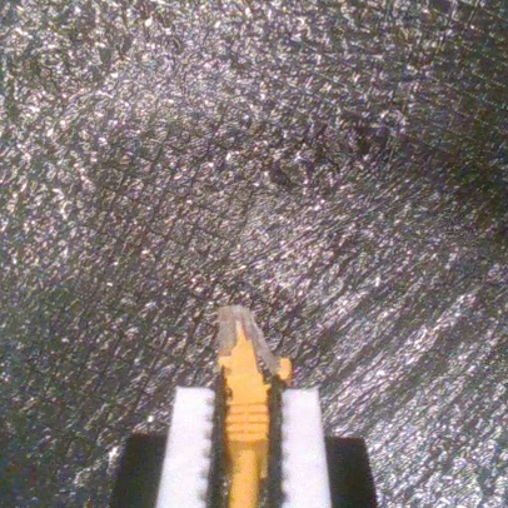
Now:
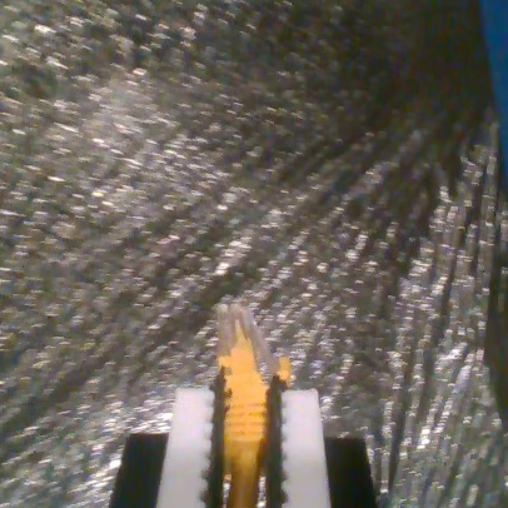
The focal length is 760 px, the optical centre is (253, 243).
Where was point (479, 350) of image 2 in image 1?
out of view
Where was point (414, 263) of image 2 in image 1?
out of view
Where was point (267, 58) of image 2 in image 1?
[477, 133]
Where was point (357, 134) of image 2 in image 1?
out of view
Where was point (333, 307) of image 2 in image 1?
out of view
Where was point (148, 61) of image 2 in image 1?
[375, 148]
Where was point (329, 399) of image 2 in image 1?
out of view
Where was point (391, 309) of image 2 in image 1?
out of view
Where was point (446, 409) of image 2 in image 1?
out of view
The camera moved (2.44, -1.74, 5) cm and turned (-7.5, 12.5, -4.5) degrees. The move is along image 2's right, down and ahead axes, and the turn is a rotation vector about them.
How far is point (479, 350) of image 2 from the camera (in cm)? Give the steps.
In image 1: out of view, so can't triangulate
Depth ≈ 33.0 cm
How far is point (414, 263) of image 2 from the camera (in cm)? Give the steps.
In image 1: out of view, so can't triangulate
Depth ≈ 31.8 cm
